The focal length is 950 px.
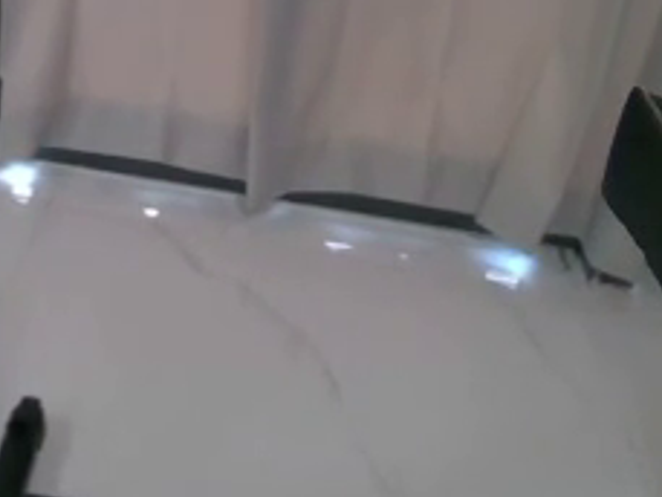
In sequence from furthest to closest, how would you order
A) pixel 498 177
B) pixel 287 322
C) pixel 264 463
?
pixel 498 177 → pixel 287 322 → pixel 264 463

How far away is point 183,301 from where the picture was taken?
4.112ft

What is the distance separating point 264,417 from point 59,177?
55.7 centimetres

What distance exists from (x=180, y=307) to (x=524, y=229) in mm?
549

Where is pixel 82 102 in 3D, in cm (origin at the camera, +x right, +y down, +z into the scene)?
(-39.3, -22.9, 143.2)

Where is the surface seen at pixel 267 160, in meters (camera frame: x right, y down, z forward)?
(-0.099, -0.133, 1.415)

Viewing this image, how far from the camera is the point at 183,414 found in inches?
42.82

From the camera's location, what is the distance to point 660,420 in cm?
126.8

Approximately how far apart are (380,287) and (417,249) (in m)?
0.131

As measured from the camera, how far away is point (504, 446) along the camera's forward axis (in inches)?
45.83

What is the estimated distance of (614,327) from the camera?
4.637ft

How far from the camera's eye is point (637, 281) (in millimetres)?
1486

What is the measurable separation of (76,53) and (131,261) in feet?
1.160

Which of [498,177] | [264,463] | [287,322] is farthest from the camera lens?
[498,177]

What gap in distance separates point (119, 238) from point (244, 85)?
299 millimetres

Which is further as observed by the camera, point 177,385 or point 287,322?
point 287,322

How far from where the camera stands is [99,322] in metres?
1.184

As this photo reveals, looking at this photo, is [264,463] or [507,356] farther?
[507,356]

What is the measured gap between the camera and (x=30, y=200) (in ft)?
4.480

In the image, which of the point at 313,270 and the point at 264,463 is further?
the point at 313,270

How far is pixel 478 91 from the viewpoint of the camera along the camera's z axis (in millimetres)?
1446

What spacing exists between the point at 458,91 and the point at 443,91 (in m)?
0.021

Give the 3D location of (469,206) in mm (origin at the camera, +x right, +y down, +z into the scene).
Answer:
(208, -68, 1512)
